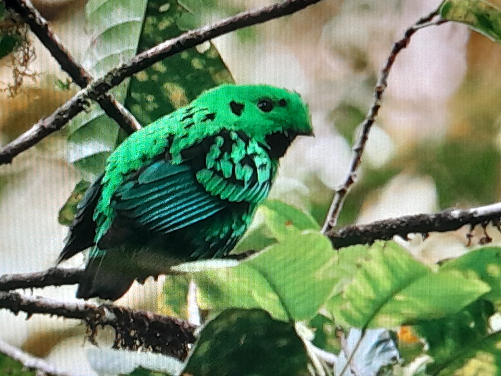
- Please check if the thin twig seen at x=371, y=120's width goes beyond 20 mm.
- No
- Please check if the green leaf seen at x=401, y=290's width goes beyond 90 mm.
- No
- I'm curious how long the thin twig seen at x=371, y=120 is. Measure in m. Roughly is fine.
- That's around 0.18 m.
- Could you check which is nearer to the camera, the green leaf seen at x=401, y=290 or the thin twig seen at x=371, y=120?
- The green leaf is the nearer one.
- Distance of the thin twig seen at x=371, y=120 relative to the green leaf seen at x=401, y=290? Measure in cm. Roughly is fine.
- Around 15 cm.
